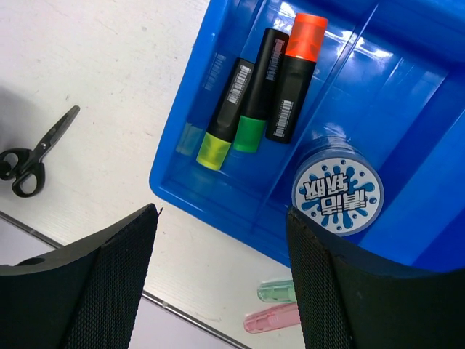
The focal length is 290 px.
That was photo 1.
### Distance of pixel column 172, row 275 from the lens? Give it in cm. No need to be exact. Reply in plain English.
The distance from the camera to pixel column 172, row 275 comes out to 36 cm.

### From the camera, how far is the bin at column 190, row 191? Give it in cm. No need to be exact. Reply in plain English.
The picture puts the bin at column 190, row 191 at a depth of 24 cm.

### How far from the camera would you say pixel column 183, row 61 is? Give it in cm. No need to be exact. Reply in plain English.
The scene depth at pixel column 183, row 61 is 27 cm.

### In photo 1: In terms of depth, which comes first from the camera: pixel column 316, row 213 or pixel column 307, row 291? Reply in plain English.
From the camera's viewpoint, the closer of pixel column 316, row 213 and pixel column 307, row 291 is pixel column 307, row 291.

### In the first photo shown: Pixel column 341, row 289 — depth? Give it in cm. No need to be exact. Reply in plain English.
Judging by eye, pixel column 341, row 289 is 7 cm from the camera.

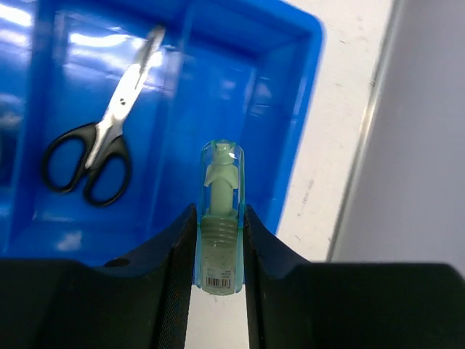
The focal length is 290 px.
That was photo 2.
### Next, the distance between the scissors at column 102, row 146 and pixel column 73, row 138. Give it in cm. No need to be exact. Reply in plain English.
Taking depth into account, the scissors at column 102, row 146 and pixel column 73, row 138 are 2 cm apart.

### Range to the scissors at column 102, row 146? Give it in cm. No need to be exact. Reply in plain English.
The scissors at column 102, row 146 lie at roughly 22 cm from the camera.

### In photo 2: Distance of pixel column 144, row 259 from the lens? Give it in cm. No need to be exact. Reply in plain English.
Pixel column 144, row 259 sits 8 cm from the camera.

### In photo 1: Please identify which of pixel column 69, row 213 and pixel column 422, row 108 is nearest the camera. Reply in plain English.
Out of pixel column 69, row 213 and pixel column 422, row 108, closest to the camera is pixel column 422, row 108.

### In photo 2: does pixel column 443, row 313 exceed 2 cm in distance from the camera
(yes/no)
Yes

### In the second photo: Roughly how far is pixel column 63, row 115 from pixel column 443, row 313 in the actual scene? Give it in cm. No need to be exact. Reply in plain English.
As the crow flies, pixel column 63, row 115 to pixel column 443, row 313 is 25 cm.

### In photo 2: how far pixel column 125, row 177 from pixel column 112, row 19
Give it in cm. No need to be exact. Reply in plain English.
Pixel column 125, row 177 and pixel column 112, row 19 are 12 cm apart.

